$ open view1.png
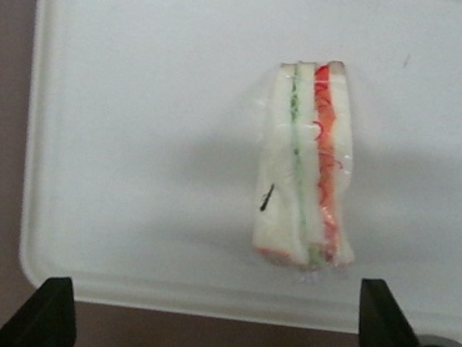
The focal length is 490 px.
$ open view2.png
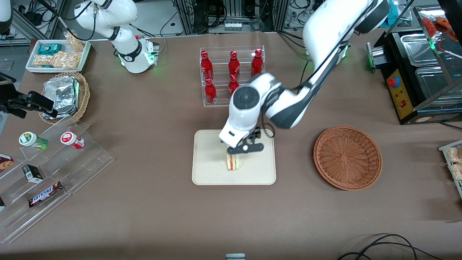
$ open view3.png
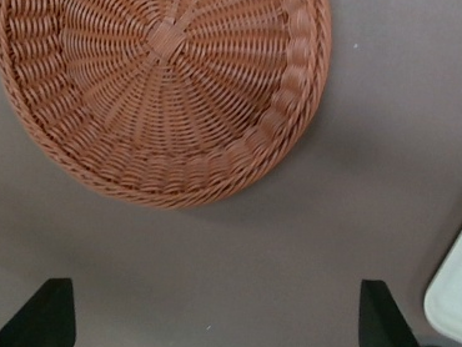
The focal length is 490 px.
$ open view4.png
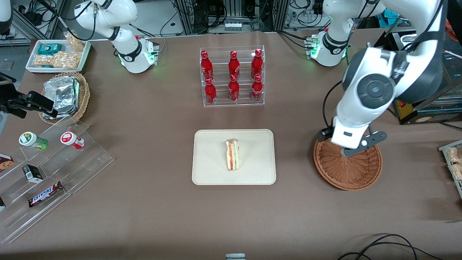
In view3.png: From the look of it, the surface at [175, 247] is 20.2 in from the camera.
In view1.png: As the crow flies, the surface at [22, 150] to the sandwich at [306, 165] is 8.1 in.
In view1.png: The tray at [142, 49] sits 13.2 in from the camera.
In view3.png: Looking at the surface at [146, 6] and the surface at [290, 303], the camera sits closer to the surface at [146, 6].
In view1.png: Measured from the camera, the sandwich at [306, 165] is 12.5 in away.
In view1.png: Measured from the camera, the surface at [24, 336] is 4.8 in away.
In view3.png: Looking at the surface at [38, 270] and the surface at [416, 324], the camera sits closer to the surface at [416, 324].
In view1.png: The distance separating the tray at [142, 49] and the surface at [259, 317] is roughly 8.6 in.
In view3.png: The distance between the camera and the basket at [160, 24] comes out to 17.1 in.
